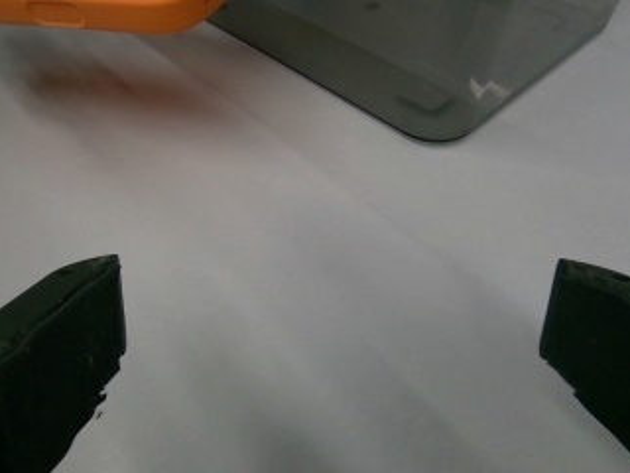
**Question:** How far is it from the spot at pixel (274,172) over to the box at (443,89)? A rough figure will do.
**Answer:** The spot at pixel (274,172) and the box at (443,89) are 0.10 meters apart.

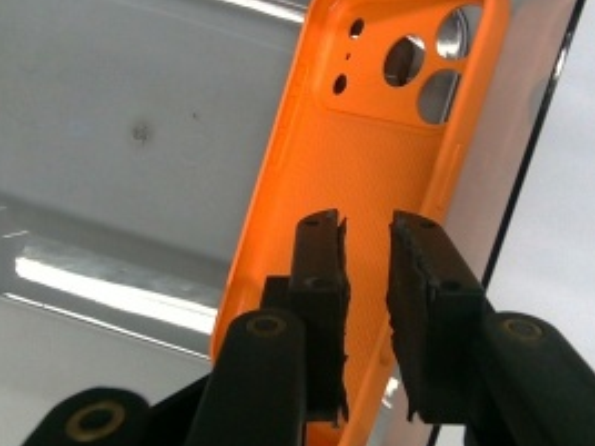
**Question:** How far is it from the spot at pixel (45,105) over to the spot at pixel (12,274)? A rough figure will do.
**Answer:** The spot at pixel (45,105) and the spot at pixel (12,274) are 0.07 meters apart.

